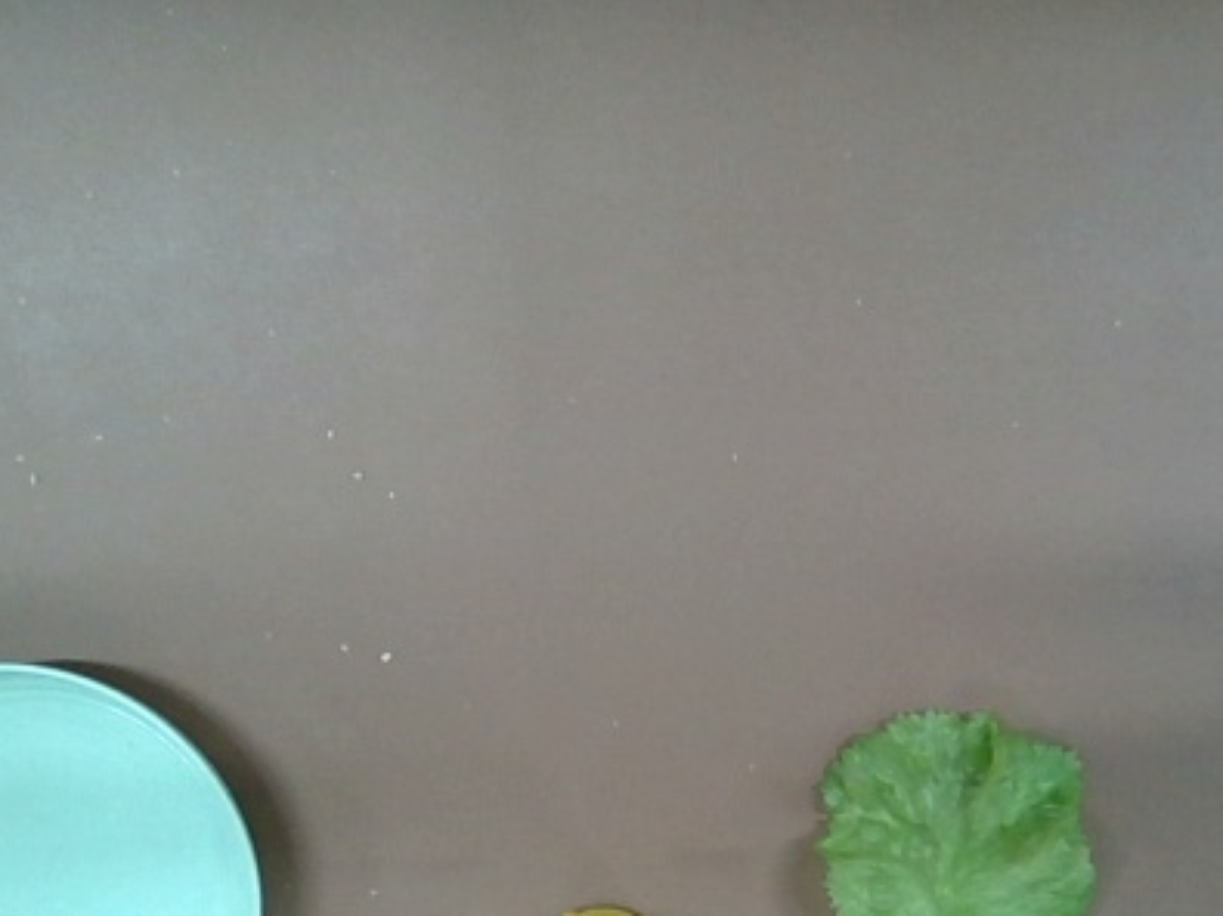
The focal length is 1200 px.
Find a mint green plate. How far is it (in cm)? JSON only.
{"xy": [29, 868], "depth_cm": 52.5}
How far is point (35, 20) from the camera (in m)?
0.467
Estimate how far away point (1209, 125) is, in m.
0.460
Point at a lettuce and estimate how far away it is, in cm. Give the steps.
Location: (958, 852)
Opposite edges: (827, 875), (1090, 894)
Span in pixels = √((1090 - 827)² + (894 - 875)²) = 264 px
Actual span ≈ 10.9 cm
Distance = focal length × actual span / span in pixels = 1200 × 10.9 / 264 = 49.5 cm
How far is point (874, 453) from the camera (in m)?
0.486
